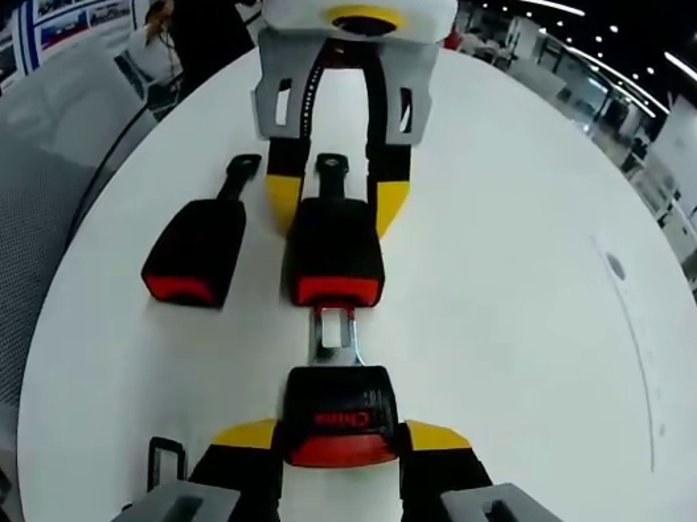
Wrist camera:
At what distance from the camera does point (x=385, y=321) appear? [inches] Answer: 6.5 in
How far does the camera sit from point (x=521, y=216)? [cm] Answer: 25.5 cm
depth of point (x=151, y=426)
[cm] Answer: 10.6 cm
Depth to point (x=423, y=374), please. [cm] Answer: 14.7 cm
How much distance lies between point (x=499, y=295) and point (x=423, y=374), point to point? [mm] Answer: 90 mm
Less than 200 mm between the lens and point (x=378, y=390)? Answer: yes
